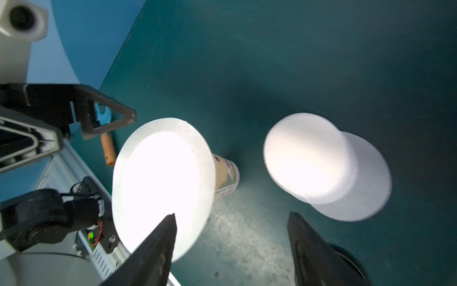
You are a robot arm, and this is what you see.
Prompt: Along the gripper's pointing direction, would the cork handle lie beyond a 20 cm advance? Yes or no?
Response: Yes

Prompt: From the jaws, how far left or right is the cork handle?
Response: Left: 30.7 cm

